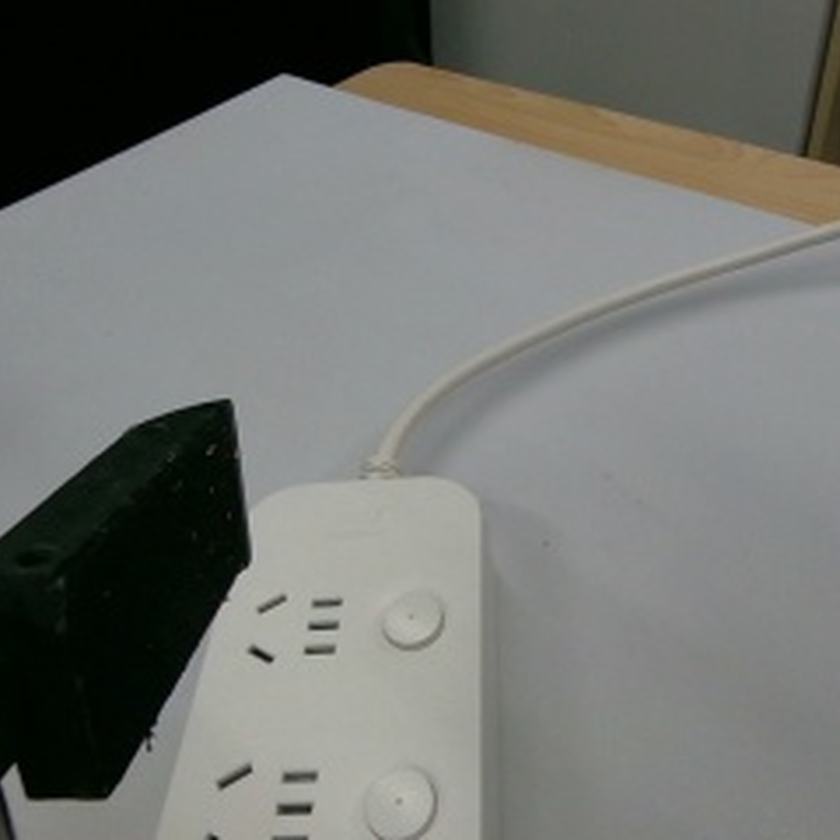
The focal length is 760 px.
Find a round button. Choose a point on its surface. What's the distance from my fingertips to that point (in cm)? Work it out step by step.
Where the fingertips would meet: pixel (555, 478), depth ≈ 11.2 cm
Round button: pixel (400, 796), depth ≈ 14.9 cm
Forward = object depth - fingertip depth = 14.9 - 11.2 = 3.7 cm
Right of the fingertips ≈ -2.7 cm
Down from the fingertips ≈ 6.6 cm
Distance = √(forward² + right² + down²) = √(3.7² + (-2.7)² + 6.6²) = 8.0 cm
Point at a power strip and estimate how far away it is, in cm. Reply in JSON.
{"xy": [341, 740], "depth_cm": 15.9}
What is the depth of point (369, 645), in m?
0.174
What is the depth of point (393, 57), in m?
1.323
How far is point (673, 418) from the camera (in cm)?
25.7
